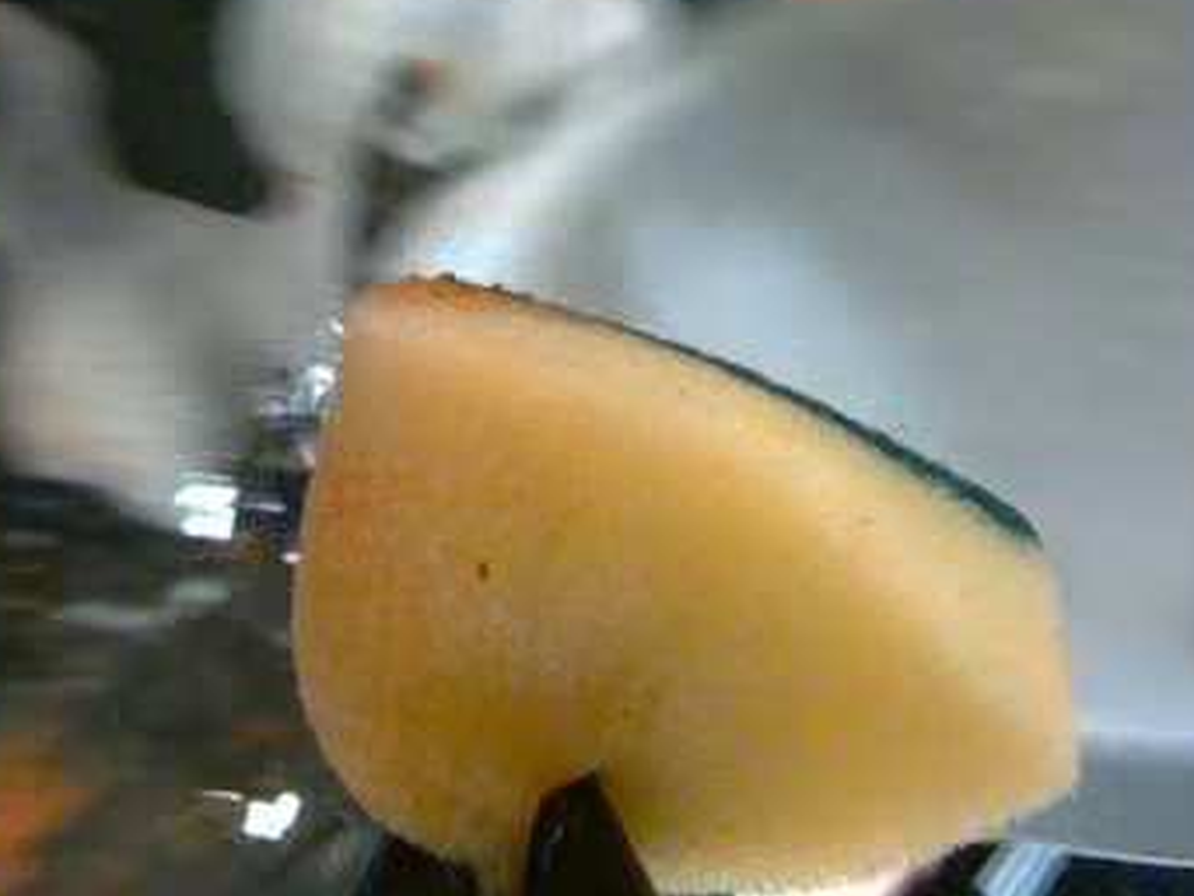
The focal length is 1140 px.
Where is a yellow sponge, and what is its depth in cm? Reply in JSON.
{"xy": [670, 621], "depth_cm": 7.6}
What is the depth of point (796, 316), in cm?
14.5
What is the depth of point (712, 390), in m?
0.08
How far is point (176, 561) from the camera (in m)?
0.21
